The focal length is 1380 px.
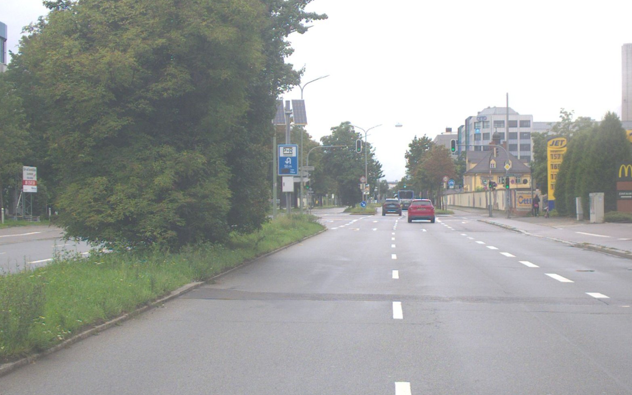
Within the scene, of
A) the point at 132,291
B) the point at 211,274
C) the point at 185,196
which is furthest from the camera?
the point at 185,196

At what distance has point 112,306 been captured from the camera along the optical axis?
15810 mm

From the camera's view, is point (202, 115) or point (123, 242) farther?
point (202, 115)

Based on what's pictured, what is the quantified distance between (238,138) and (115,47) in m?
3.76

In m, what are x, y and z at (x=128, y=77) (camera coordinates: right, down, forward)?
(-3.43, -2.18, 25.33)

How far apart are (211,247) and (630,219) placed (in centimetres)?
4811

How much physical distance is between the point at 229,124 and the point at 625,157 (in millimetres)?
56293

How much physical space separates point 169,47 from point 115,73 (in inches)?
42.8

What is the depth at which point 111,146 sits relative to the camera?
2622 centimetres

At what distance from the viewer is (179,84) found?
1027 inches

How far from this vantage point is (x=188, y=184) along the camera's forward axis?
25862 mm

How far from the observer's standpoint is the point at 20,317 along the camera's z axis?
12.3 meters

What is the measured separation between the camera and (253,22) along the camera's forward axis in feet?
85.0

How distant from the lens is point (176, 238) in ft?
79.8

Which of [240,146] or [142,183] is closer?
[142,183]

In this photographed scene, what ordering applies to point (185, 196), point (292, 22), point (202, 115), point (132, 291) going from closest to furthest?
point (132, 291) → point (185, 196) → point (202, 115) → point (292, 22)

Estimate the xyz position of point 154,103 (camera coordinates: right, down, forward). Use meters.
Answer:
(-3.33, -1.93, 28.55)

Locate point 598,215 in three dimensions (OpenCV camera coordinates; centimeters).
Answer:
(1637, 102, 8004)

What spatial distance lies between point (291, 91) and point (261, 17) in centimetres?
724

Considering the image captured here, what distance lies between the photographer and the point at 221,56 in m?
26.0

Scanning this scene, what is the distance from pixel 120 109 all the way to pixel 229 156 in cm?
242

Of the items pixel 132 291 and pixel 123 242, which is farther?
pixel 123 242

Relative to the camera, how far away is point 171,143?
2645 centimetres
